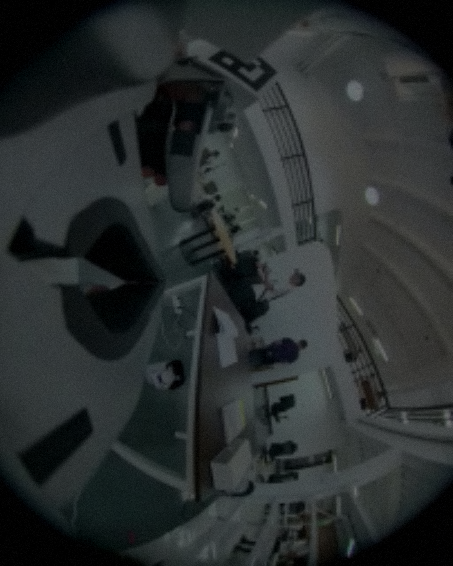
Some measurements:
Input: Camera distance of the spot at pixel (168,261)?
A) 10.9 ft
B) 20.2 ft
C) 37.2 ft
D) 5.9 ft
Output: D
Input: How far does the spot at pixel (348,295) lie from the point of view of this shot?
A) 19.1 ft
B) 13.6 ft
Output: B
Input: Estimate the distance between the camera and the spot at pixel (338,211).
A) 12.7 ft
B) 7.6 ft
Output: A
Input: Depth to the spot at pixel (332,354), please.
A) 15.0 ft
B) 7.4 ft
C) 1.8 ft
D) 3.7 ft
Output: B
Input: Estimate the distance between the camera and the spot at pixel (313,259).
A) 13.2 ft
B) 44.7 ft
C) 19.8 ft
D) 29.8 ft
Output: A
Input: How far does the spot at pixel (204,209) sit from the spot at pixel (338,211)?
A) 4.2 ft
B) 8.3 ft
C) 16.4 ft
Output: C
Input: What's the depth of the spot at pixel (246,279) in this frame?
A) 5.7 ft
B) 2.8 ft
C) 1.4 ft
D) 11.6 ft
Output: D
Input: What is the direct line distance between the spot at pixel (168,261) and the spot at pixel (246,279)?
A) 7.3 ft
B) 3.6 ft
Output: A
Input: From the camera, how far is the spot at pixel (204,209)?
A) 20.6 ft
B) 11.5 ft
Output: B
